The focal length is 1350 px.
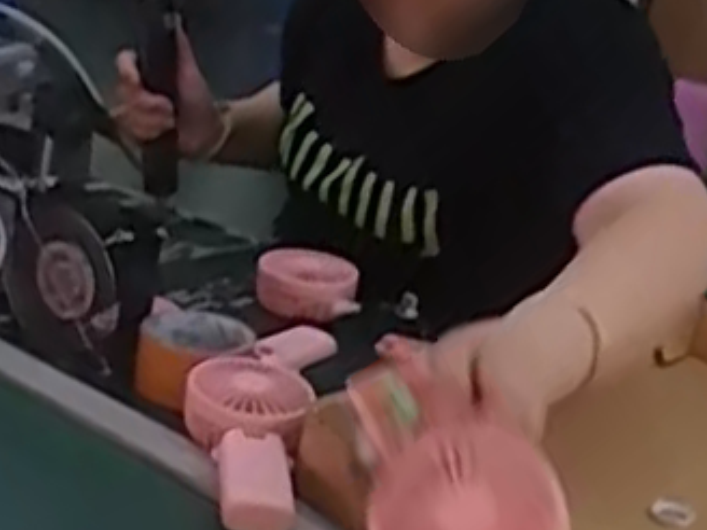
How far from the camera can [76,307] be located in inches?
40.28

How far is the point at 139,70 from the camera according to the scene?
4.211ft

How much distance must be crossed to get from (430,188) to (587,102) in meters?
0.145

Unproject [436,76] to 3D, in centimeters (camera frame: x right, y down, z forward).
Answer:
(7.2, -16.5, 120.2)

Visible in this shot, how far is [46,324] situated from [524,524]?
1.774 ft

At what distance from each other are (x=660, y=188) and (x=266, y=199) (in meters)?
0.574

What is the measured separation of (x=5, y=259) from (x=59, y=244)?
2.16 inches

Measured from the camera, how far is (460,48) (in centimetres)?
120.0

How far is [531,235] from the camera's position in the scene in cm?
113.4

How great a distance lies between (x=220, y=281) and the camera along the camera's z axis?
1.233 metres

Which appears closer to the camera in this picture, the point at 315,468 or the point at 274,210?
the point at 315,468

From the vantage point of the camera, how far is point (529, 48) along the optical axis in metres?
1.133

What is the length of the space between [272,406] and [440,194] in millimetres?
328

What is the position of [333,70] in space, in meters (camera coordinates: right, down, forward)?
(-0.019, -0.176, 1.233)

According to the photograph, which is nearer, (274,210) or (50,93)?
(50,93)

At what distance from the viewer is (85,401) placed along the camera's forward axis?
925 mm

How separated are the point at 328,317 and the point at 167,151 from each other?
0.882ft

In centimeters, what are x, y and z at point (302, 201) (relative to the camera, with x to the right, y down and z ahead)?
(-4.8, -6.0, 127.4)

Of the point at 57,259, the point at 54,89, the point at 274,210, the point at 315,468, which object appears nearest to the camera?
the point at 315,468

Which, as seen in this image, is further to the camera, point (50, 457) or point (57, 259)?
point (57, 259)

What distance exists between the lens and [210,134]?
1.357 metres

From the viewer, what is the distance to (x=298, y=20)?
1264mm

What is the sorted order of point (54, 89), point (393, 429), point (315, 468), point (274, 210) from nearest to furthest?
point (393, 429) → point (315, 468) → point (54, 89) → point (274, 210)
